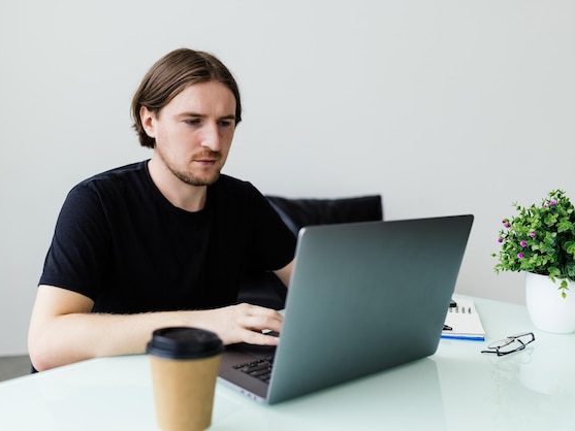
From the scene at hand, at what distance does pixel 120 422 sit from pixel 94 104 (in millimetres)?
2349

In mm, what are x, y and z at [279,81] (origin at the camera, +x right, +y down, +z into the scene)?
(-44, -710, 3267)

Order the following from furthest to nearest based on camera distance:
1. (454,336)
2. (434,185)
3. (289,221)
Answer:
(434,185) > (289,221) > (454,336)

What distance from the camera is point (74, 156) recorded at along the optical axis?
2970mm

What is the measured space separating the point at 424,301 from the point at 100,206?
0.81m

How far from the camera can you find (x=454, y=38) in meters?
3.44

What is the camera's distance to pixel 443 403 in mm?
999

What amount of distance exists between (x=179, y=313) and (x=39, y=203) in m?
2.06

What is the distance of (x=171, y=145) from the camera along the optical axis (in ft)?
5.08

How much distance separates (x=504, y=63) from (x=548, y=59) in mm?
265

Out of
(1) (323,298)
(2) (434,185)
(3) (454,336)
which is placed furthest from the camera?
(2) (434,185)

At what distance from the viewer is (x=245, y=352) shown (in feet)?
3.69

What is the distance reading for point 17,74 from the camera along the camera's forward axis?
9.33ft

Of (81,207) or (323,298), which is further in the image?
(81,207)

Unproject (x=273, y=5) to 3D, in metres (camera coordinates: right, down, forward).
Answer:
(-0.07, -1.09, 3.19)

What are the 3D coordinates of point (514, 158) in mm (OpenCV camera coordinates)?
(1303, -329, 3535)

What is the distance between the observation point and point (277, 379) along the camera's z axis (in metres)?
0.92

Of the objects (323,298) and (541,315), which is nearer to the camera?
(323,298)

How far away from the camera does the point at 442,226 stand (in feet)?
3.48

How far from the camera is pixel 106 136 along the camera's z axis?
9.85 feet

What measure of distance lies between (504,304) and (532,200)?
2.09m

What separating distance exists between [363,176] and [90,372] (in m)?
2.59

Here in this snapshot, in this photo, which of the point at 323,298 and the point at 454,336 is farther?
the point at 454,336
